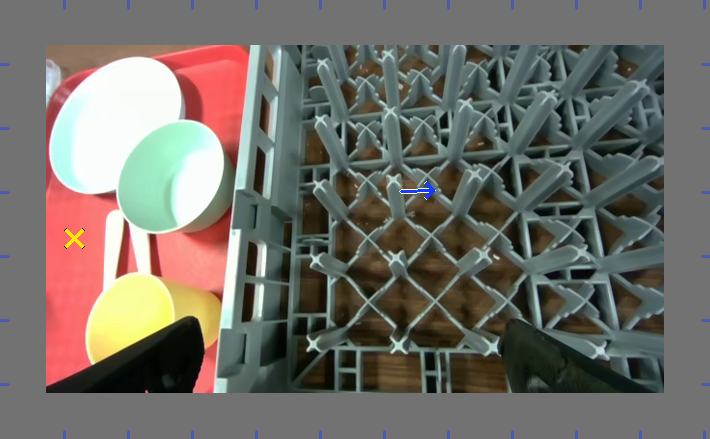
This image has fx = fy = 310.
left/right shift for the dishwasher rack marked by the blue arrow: Right 3 in.
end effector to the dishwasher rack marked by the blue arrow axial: 8 in.
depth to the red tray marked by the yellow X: 14 in.
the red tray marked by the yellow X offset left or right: Left 13 in.
